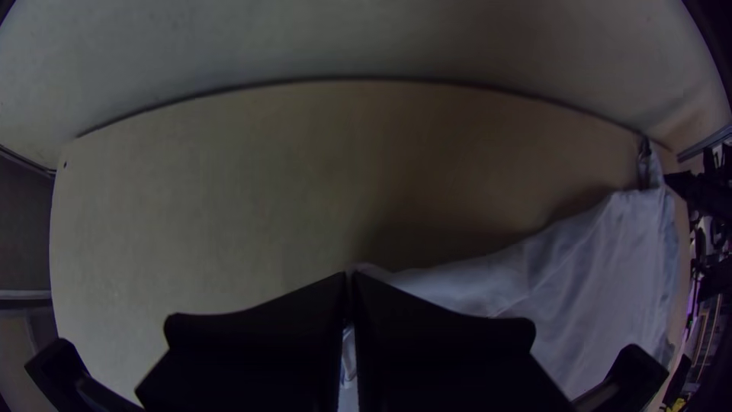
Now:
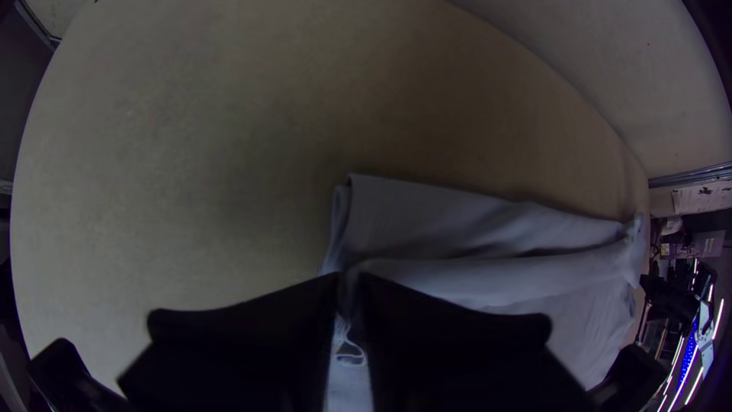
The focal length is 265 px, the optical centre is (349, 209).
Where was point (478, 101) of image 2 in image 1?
[417, 210]
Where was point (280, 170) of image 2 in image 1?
hidden
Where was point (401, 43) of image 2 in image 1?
[310, 172]
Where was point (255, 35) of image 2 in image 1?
[177, 209]
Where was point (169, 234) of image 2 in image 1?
hidden
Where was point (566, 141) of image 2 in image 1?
[563, 191]
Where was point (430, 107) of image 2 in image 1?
[348, 249]
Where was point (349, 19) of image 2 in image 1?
[253, 161]
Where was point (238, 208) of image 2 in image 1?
hidden
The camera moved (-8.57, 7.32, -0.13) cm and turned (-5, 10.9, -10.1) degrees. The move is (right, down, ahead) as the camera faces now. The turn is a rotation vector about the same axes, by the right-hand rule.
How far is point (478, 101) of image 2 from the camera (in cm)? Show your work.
Same point in image 1: (417, 210)
Lens distortion: too large to triangulate
Depth by eye ≈ 17.1 cm
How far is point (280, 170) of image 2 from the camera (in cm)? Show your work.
Same point in image 1: hidden, so can't triangulate
Depth by eye ≈ 13.1 cm
